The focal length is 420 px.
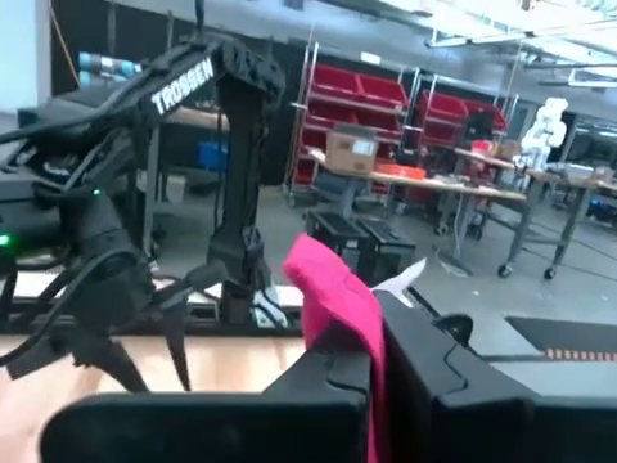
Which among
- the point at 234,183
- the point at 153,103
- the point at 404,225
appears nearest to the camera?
the point at 153,103

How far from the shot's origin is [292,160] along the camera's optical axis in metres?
3.580

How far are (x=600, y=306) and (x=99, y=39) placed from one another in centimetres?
422.7

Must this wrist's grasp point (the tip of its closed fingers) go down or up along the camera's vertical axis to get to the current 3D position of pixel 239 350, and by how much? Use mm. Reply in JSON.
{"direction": "down", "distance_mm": 153}

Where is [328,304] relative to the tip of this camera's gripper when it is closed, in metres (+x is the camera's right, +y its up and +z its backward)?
(-0.012, 0.004, 0.022)

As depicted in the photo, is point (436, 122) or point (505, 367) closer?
point (505, 367)

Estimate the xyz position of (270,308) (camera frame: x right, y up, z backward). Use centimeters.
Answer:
(-6.1, -12.5, -69.1)

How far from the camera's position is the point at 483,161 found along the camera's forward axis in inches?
129.54

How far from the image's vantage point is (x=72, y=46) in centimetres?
313.6

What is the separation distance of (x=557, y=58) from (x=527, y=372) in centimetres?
389.7

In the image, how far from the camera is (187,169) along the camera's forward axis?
9.737 feet

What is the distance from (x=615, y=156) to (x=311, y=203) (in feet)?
11.757

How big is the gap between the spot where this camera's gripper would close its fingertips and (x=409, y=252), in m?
2.119

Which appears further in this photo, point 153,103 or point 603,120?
point 603,120

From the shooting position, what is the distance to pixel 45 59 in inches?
125.52

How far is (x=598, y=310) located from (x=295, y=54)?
3108 millimetres

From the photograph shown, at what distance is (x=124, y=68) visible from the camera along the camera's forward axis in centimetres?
205.3

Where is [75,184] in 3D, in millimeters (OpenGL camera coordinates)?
(-177, 36, -326)

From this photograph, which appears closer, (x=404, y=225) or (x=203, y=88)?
(x=203, y=88)

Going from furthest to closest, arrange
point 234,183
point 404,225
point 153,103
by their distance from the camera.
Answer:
point 404,225
point 234,183
point 153,103

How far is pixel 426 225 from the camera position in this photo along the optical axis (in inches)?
158.90

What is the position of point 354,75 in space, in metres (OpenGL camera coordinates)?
(0.390, 1.327, -3.555)

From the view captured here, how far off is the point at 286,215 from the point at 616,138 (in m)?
3.855

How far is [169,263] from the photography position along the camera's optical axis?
8.096 ft

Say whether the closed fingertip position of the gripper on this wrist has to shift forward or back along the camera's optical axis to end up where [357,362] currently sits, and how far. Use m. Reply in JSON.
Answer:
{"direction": "back", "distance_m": 0.041}

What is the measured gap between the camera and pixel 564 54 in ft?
14.518

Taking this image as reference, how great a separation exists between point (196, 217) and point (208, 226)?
17.2 cm
